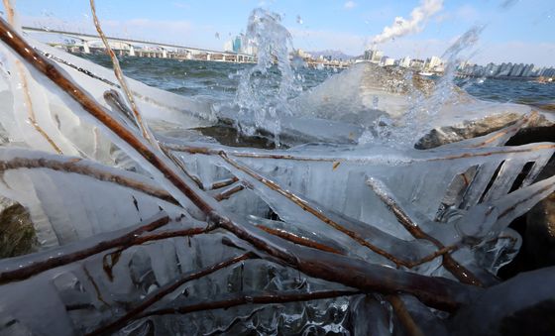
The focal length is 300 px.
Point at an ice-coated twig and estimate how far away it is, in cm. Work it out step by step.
Location: (332, 222)
Endpoints: (221, 157), (425, 262)
Apparent size = sqrt((425 - 221)**2 + (262 - 157)**2) = 229 px
Actual size ~ 35.4 cm
Distance = focal length * actual size / apparent size = 300 * 35.4 / 229 = 46.4 cm
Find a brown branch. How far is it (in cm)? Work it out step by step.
Location: (250, 300)
Endpoints: (137, 316), (359, 292)
Apparent size = sqrt((359 - 137)**2 + (316 - 292)**2) = 223 px
Actual size ~ 31.8 cm
Distance = focal length * actual size / apparent size = 300 * 31.8 / 223 = 42.8 cm
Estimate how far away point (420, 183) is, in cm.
67.8
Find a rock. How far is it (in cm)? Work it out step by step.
Location: (479, 130)
Endpoints: (414, 145), (550, 121)
Apparent size = sqrt((550 - 414)**2 + (145 - 121)**2) = 138 px
Actual size ~ 48.6 cm
Distance = focal length * actual size / apparent size = 300 * 48.6 / 138 = 105.7 cm
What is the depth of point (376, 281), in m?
0.365
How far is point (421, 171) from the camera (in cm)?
65.5
